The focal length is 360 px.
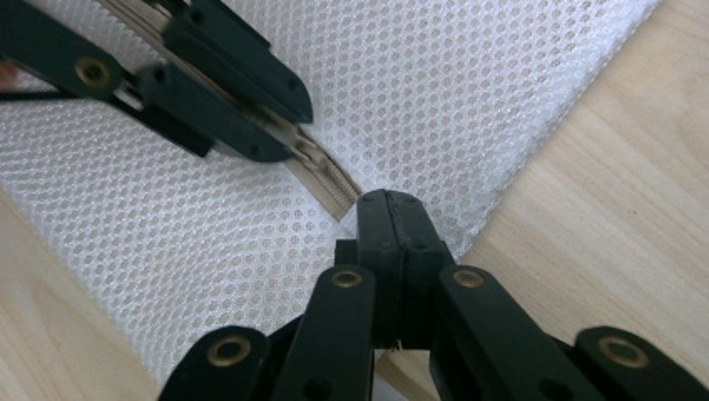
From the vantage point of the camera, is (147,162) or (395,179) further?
(147,162)

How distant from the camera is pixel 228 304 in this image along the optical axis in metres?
0.108

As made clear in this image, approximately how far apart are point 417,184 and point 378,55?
4.8cm

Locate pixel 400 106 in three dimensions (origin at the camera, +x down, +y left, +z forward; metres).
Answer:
(-0.030, -0.015, 0.113)

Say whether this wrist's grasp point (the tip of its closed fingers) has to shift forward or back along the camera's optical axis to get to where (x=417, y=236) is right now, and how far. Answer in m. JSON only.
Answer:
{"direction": "back", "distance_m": 0.039}

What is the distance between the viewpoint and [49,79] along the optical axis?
0.064 meters

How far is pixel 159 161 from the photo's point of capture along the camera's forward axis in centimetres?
12.3

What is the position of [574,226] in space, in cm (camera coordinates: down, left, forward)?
(0.7, -6.6, 10.7)

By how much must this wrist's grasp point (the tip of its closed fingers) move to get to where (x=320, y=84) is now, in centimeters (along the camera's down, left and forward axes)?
(-4.7, 2.0, 0.9)

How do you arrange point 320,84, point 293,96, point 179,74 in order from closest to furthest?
point 179,74 → point 293,96 → point 320,84

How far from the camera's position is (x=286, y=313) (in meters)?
0.101

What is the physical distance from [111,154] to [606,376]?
148mm

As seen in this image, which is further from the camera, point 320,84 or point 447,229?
point 320,84

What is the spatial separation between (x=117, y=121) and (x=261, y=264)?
75mm

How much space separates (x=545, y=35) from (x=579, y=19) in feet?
0.036

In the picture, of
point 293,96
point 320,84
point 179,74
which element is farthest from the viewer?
point 320,84

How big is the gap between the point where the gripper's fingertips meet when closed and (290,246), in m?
0.029

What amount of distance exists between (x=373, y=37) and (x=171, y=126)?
70mm

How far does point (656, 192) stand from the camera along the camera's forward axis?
4.16 inches

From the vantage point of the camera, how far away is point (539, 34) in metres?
0.113

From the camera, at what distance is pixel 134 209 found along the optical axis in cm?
12.2

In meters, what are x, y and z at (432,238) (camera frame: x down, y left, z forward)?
(0.007, -0.016, 0.073)

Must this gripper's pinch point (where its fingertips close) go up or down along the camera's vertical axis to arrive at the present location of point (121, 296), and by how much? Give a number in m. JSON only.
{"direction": "down", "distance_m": 0.023}

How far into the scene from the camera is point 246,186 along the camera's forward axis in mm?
118

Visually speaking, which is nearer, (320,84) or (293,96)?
(293,96)

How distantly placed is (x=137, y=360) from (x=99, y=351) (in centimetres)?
1.4

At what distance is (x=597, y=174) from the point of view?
0.108 meters
